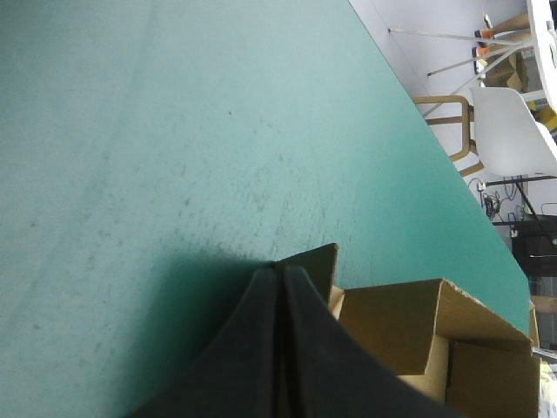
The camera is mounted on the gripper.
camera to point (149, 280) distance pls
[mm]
271

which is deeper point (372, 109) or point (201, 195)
point (372, 109)

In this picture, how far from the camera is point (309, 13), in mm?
451

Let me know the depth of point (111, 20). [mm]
275

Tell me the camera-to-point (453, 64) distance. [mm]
3219

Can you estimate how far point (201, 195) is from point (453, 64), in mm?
3346

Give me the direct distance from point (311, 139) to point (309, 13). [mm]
137

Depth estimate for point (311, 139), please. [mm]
425

